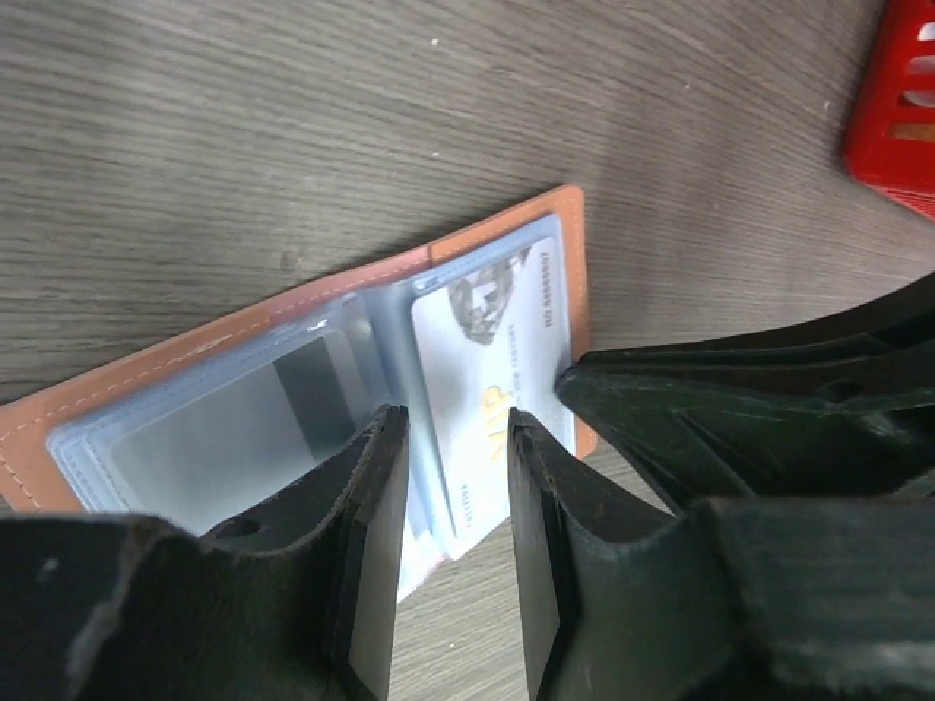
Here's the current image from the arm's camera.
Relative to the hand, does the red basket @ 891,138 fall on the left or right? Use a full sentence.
The side of the gripper that the red basket @ 891,138 is on is the right.
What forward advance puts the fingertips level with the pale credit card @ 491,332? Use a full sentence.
The forward distance from the fingertips along the approach axis to the pale credit card @ 491,332 is 2.8 cm.
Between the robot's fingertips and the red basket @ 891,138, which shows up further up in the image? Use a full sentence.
In the image, the red basket @ 891,138 appears further up.
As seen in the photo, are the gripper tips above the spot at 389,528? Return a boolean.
True.
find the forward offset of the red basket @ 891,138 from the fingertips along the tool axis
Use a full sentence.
The fingertips would draw even with the red basket @ 891,138 after a forward move of 15.9 cm.
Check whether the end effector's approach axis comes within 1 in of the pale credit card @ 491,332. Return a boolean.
true
